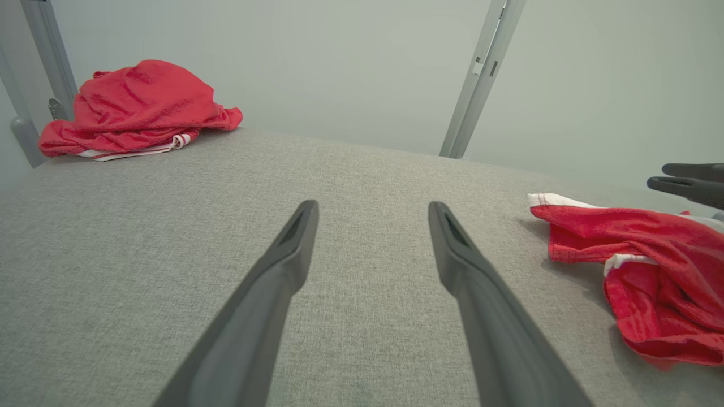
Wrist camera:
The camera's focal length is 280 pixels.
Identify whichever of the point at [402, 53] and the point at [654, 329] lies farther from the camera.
point at [402, 53]
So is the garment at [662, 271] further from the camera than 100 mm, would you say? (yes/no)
Yes.
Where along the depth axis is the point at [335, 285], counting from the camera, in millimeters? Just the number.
211
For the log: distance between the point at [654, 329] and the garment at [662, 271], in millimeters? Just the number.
49
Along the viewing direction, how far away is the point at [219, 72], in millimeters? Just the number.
650
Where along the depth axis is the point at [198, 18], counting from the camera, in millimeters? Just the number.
589
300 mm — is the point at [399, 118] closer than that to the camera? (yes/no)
No.
